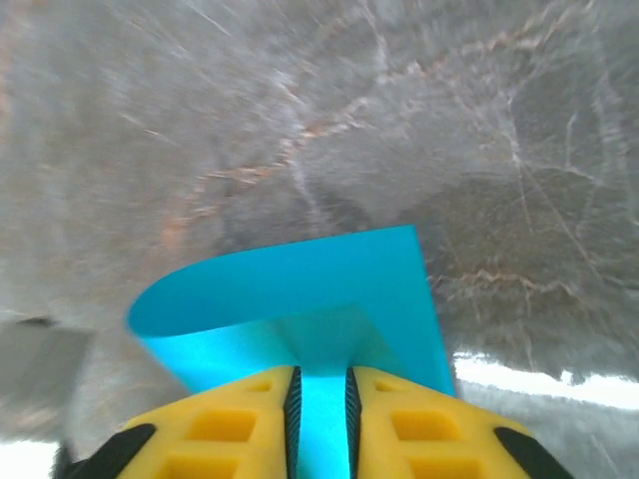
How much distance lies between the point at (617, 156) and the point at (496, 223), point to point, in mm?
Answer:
25
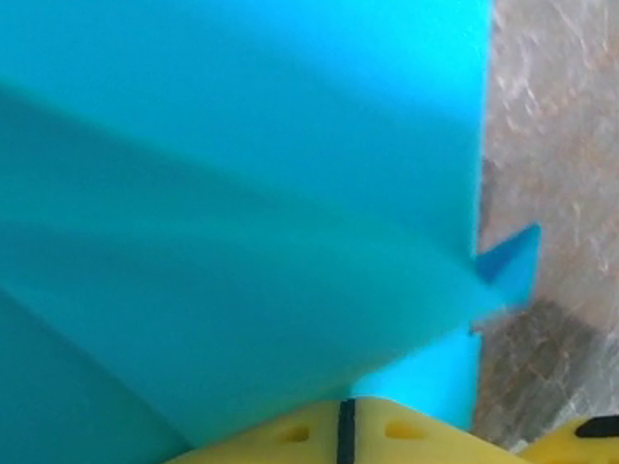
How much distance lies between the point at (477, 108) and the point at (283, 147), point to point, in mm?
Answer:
34
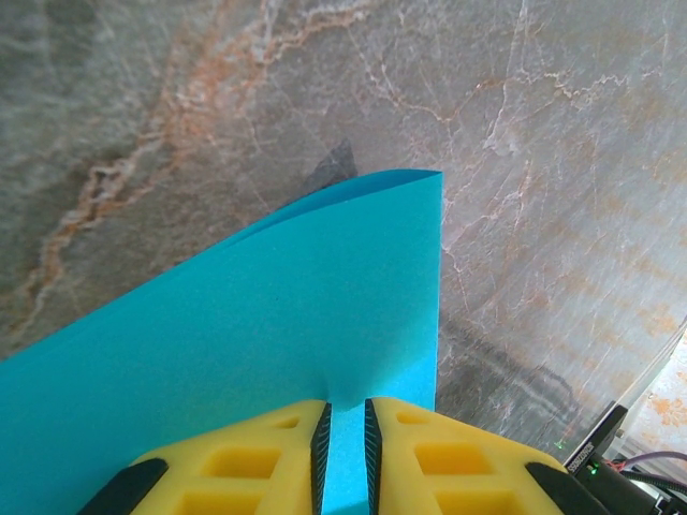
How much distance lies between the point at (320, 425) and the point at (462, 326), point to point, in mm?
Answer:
59
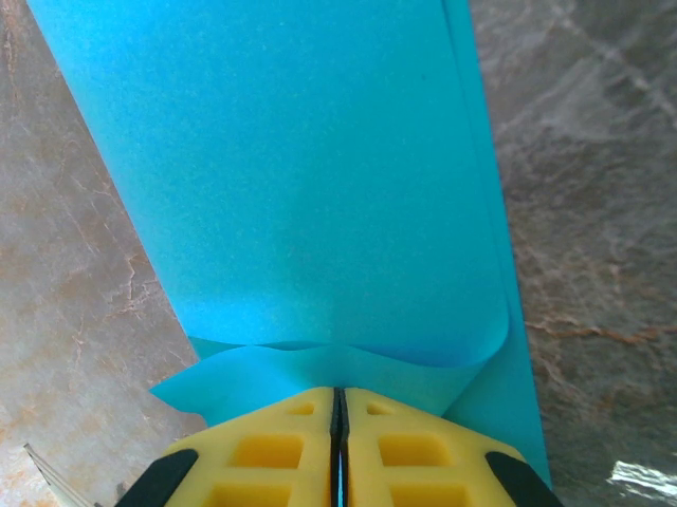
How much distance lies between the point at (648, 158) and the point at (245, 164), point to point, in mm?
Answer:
62
